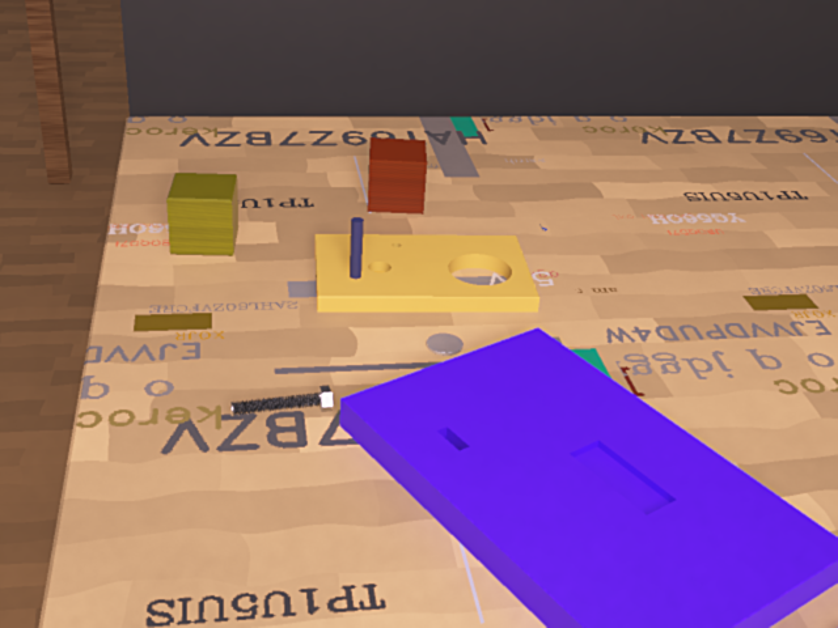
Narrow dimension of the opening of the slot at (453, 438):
7 millimetres
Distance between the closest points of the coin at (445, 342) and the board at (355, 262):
28 millimetres
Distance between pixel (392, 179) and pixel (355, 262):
121 millimetres
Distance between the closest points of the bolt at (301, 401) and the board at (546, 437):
10 millimetres
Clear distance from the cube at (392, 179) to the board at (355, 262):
53 millimetres
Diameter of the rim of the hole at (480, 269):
42 millimetres
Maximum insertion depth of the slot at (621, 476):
4 millimetres
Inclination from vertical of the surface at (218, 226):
0 degrees
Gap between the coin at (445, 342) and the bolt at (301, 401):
78 millimetres
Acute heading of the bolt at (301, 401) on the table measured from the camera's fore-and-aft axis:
73 degrees
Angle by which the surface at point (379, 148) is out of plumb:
90 degrees
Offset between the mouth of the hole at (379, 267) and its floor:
7 millimetres
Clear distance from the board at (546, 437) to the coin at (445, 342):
23 millimetres
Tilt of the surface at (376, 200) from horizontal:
90 degrees
